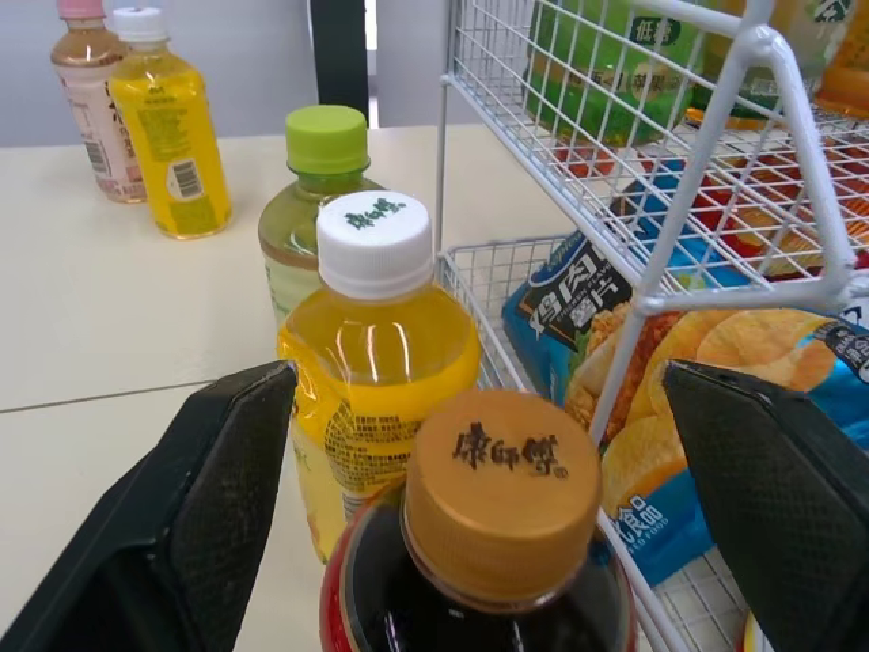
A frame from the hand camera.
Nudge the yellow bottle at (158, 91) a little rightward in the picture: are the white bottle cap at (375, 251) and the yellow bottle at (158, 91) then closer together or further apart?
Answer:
closer together
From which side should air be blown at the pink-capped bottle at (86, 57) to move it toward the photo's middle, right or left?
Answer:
left
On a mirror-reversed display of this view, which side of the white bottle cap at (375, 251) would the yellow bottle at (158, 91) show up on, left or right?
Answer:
right
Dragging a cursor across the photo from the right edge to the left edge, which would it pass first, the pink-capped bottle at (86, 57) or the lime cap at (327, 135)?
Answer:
the lime cap
